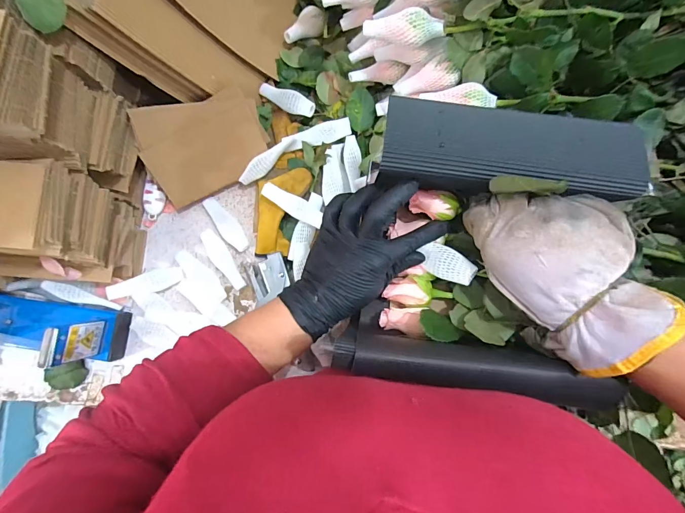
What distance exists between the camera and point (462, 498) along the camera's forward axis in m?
0.17

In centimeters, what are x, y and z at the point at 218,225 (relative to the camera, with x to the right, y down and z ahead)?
(-16.6, -4.1, 49.5)

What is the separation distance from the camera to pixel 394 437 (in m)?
0.19

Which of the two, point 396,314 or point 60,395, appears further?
point 60,395

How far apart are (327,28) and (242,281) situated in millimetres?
357

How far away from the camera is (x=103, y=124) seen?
397mm

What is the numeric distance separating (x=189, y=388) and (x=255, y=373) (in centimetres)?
5.0

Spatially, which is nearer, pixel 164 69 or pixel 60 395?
pixel 164 69

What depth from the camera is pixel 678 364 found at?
0.26 metres

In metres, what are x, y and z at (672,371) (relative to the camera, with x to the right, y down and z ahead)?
(0.229, 0.080, 0.258)

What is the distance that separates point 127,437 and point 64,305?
31.2 cm

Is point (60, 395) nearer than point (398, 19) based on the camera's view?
No

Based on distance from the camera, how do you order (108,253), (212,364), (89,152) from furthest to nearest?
(108,253) → (89,152) → (212,364)

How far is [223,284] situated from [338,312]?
21.3cm

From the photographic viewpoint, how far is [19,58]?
0.29 m

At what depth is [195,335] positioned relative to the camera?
1.063 ft

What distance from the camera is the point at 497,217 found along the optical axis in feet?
1.01

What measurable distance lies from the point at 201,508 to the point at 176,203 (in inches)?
15.70

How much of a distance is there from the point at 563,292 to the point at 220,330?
27.6 centimetres

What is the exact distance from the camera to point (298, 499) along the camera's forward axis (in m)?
0.16

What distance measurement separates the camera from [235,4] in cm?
44.1

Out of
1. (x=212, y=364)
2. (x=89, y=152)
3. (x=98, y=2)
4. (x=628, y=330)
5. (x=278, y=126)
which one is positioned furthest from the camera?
(x=278, y=126)

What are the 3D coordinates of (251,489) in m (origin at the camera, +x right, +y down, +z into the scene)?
(-0.041, 0.105, 0.166)
